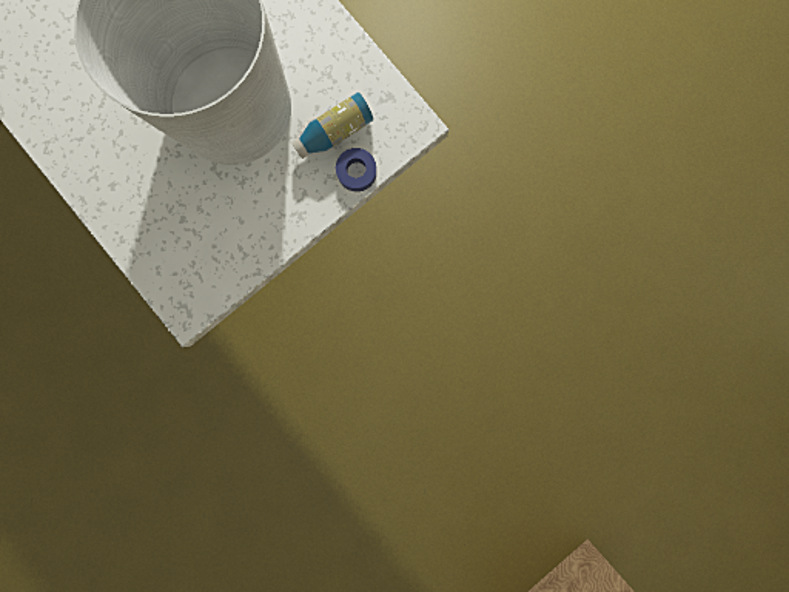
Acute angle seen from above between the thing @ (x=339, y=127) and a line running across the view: 33 deg
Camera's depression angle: 87 deg
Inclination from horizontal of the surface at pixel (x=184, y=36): 85 deg
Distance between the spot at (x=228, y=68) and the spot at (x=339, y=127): 0.222 m
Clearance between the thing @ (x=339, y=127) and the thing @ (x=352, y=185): 0.016 m
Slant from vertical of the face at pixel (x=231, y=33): 5 deg
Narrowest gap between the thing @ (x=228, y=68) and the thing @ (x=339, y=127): 0.026 m
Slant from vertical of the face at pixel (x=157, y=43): 5 deg
